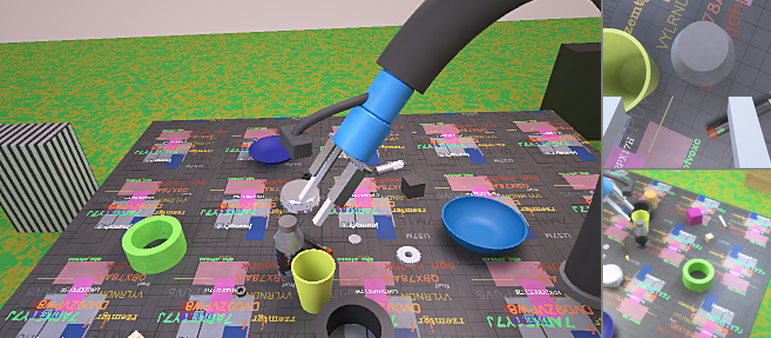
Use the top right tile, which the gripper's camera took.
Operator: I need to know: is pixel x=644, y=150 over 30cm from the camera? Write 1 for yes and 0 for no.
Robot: 0
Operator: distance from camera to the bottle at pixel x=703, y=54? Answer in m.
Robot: Depth: 0.126m.
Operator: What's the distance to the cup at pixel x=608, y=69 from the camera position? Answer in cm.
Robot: Approximately 22.4cm.
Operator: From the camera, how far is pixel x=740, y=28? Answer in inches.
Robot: 9.6in or so.
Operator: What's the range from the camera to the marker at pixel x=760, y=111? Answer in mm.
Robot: Looks like 229mm.
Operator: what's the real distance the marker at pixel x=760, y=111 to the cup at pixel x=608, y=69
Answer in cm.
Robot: Looks like 16.3cm.
